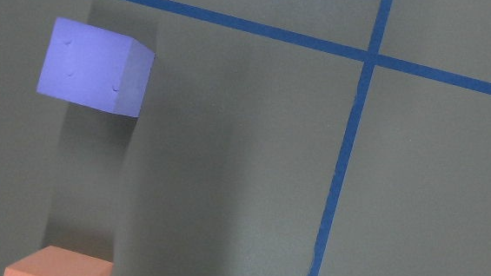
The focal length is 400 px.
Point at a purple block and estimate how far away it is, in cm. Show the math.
Location: (96, 68)
Endpoints: (46, 54), (147, 82)
Size in pixels = √((147 - 46)² + (82 - 54)²) = 105 px
Real size ≈ 8.1 cm
Depth = focal length · real size / size in pixels = 400 · 8.1 / 105 = 30.9 cm
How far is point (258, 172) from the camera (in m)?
0.366
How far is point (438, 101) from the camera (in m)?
0.362
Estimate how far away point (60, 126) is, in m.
0.367
